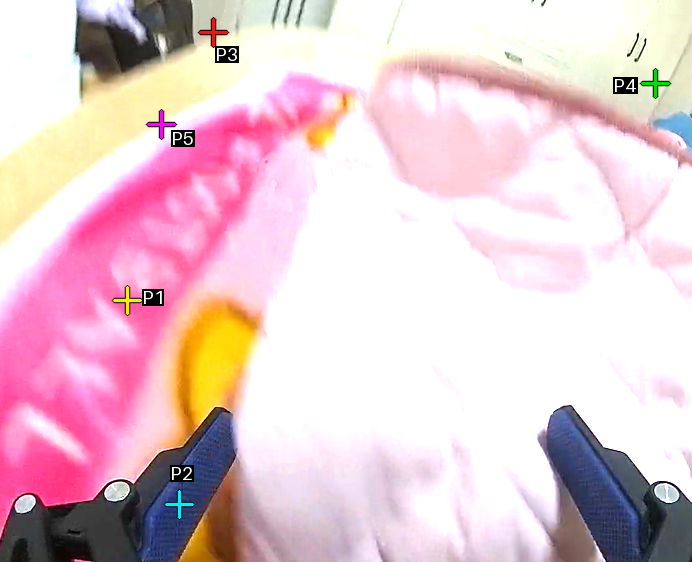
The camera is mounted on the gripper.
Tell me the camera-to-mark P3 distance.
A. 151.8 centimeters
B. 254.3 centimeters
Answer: B.
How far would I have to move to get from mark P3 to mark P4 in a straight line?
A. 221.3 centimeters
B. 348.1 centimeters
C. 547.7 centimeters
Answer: B.
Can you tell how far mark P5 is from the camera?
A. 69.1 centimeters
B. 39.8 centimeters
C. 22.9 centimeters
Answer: B.
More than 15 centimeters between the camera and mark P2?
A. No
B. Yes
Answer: A.
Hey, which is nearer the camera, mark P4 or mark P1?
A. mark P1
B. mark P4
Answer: A.
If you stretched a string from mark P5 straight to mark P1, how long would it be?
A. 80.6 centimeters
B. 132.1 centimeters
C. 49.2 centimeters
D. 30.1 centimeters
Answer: D.
